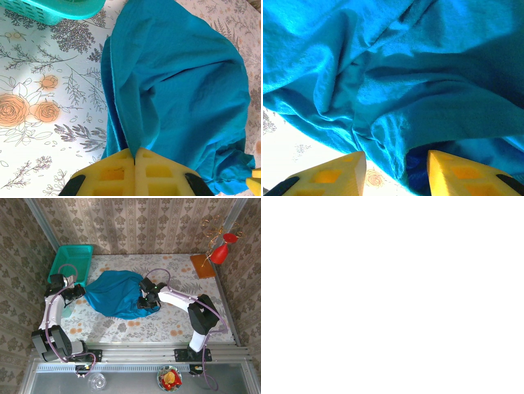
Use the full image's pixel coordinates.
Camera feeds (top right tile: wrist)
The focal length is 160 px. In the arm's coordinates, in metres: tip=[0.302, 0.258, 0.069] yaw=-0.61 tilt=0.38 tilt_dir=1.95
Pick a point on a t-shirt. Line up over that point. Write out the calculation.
T-shirt: pixel (397, 102)
Where the gripper would land: (396, 158)
Offset right in the image ≈ -0.010 m
Offset up in the image ≈ 0.025 m
Image right, in the arm's axes = (cos(yaw), sin(yaw)) = (cos(-0.61), sin(-0.61)) = (0.820, -0.573)
Image up, in the arm's axes = (-sin(yaw), cos(yaw)) = (0.573, 0.820)
Move = offset right · image right + offset up · image up = -0.010 · (0.820, -0.573) + 0.025 · (0.573, 0.820) = (0.006, 0.026) m
New position = tip + move = (0.302, 0.258) + (0.006, 0.026) = (0.308, 0.284) m
Distance to move = √(0.006² + 0.026²) = 0.027 m
Lined up before moving (within 0.02 m)? 0.027 ≥ 0.02, so no
